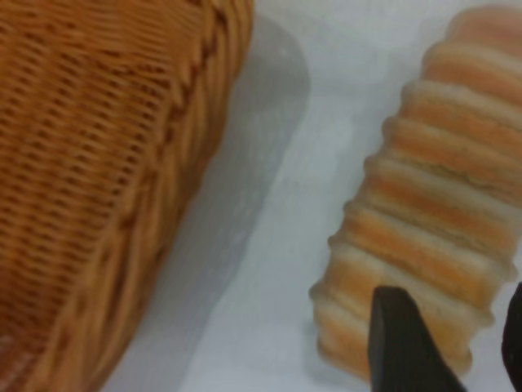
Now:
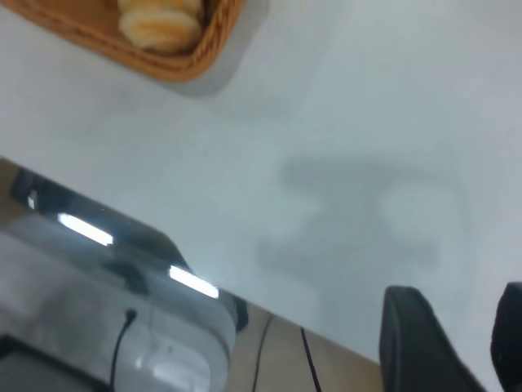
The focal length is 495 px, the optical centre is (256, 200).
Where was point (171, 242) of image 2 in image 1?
out of view
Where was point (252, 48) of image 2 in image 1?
[209, 313]
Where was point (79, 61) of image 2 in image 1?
out of view
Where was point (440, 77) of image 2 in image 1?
out of view
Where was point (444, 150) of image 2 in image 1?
out of view
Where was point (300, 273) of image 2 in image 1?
out of view
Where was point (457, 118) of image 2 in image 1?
out of view
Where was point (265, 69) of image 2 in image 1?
[236, 355]
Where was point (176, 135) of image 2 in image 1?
out of view
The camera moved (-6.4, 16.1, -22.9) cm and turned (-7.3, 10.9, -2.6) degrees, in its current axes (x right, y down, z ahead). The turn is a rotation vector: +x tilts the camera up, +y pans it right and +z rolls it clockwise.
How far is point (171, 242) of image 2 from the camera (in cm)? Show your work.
Same point in image 1: out of view, so can't triangulate
Depth ≈ 48.5 cm
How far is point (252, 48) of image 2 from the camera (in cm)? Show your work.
Same point in image 1: (209, 313)
Lens distortion: small
Without the rotation = (209, 313) rotated by (7.3, -10.9, 2.6) degrees = (109, 247)
Shift in y = 247 - 48 = 199 px
Pixels from centre = 247 - 200 = 47 px
Depth = (focal length × move down - pixels from centre × move ahead) / shift = (495 × 16.1 - 47 × (-22.9)) / 199 = (7969.5 - (-1076.3)) / 199 = 9045.8 / 199 = 45.5 cm
